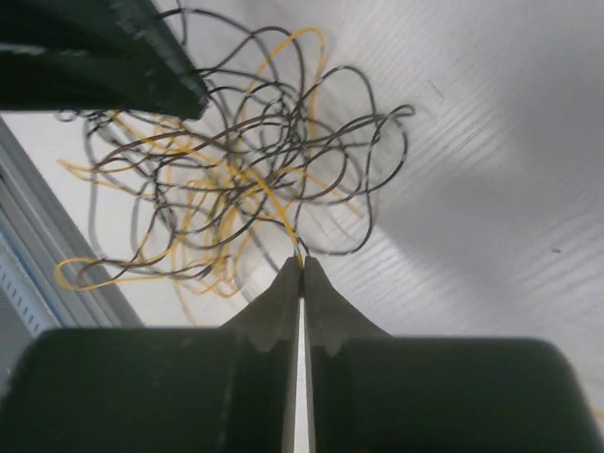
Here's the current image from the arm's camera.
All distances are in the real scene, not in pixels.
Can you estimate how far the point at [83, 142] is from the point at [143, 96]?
about 18.2 cm
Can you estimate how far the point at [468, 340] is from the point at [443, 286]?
about 15.7 cm
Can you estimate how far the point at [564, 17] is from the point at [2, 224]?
about 47.2 cm
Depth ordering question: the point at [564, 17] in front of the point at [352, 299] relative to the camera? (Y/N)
Y
